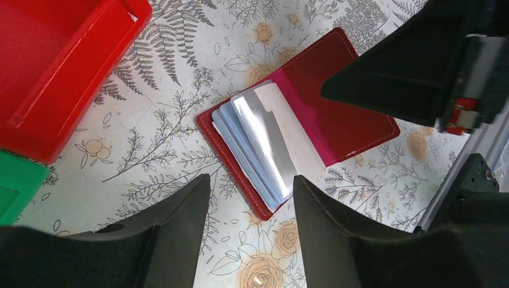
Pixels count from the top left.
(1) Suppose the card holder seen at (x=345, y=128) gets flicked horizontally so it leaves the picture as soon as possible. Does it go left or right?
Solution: Right
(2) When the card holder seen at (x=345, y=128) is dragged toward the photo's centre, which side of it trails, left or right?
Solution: Right
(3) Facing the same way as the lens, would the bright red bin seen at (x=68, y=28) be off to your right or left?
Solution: Left
